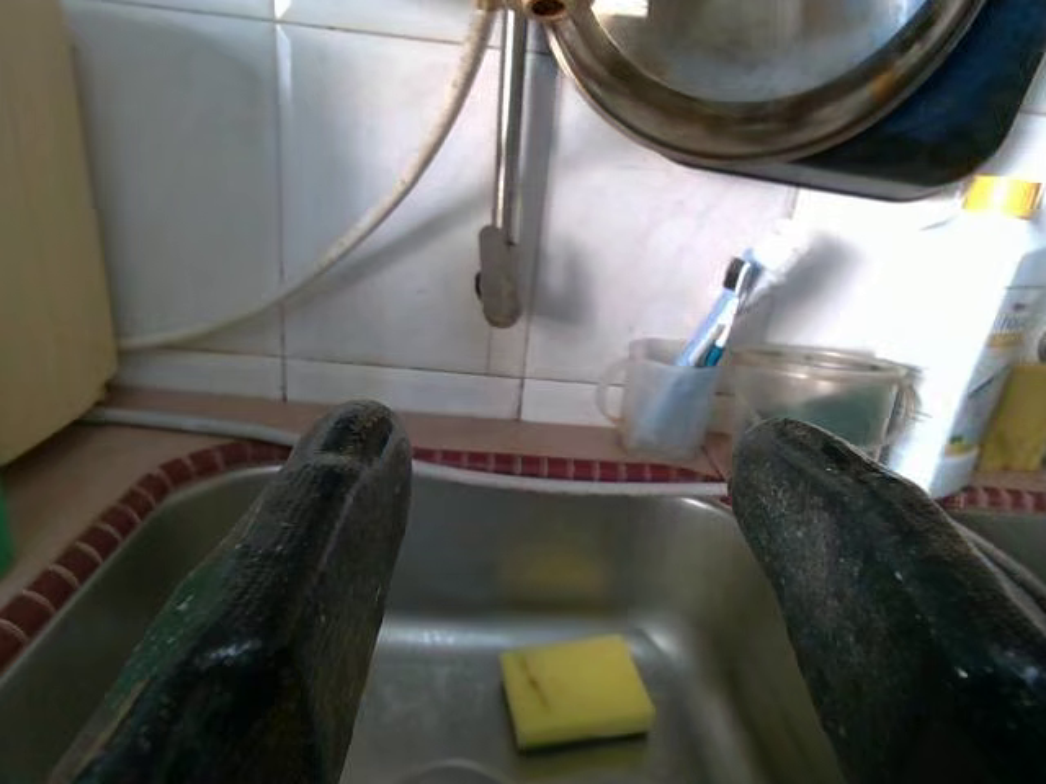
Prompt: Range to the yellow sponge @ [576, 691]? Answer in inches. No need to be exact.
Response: approx. 18 inches

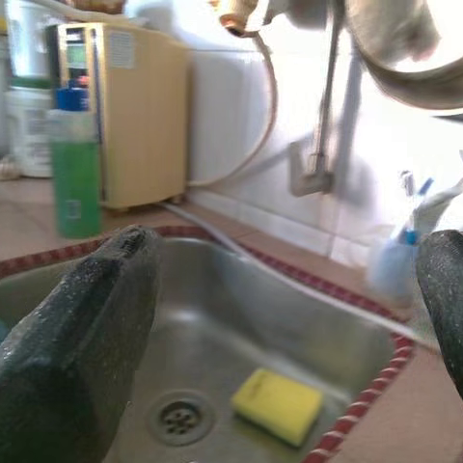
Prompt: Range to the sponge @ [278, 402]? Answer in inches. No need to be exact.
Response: approx. 19 inches

